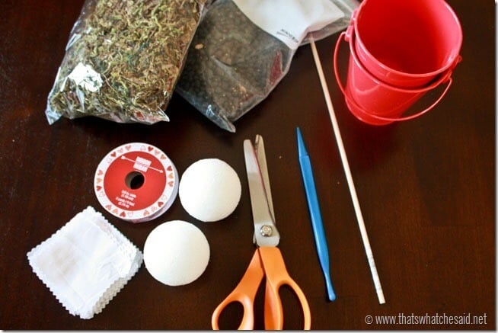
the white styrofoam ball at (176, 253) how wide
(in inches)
Around 2.8 inches across.
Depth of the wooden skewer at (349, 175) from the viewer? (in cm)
It's roughly 80.0 centimeters from the lens.
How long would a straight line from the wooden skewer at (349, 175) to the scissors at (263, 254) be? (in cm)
approx 14.4 centimeters
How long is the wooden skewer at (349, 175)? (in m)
It measures roughly 0.309 meters.
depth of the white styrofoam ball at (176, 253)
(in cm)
72.0 centimeters.
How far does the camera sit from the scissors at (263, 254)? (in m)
Close to 0.740 meters.
